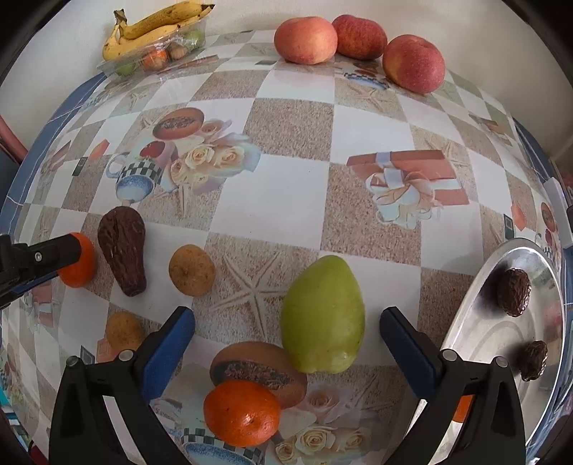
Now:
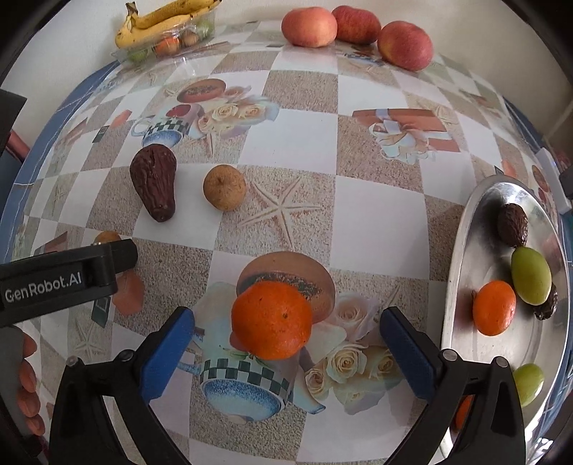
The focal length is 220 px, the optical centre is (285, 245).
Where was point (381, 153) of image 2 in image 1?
[377, 216]
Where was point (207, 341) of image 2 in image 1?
[185, 413]
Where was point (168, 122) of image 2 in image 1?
[141, 165]
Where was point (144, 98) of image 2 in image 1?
[122, 127]
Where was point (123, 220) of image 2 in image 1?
[101, 282]
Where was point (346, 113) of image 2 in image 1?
[339, 160]
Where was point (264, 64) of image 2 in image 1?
[250, 90]
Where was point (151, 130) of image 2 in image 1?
[125, 172]
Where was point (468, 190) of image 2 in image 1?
[472, 254]
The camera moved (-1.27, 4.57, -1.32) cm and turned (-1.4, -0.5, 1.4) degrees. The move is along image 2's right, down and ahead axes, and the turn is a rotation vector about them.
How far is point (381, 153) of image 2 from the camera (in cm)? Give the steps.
Same point in image 1: (377, 216)
Lens distortion: too large to triangulate
Depth by eye ≈ 14.2 cm
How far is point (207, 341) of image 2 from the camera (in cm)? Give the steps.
Same point in image 1: (185, 413)
Lens distortion: too large to triangulate
Depth by eye ≈ 10.9 cm
